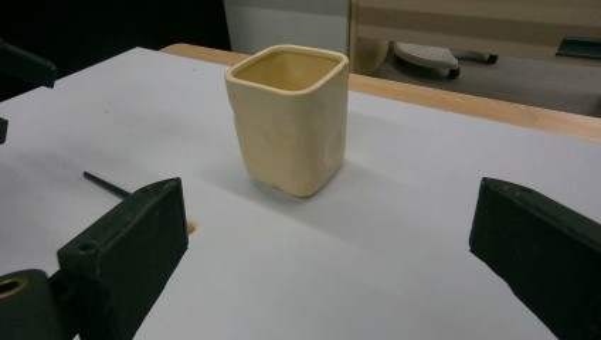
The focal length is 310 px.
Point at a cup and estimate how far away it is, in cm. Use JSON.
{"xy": [289, 119], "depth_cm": 22.3}
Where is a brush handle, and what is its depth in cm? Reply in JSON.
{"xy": [107, 186], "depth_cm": 31.0}
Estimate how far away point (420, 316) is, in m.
0.198
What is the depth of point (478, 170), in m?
0.298
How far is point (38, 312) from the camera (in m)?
0.048
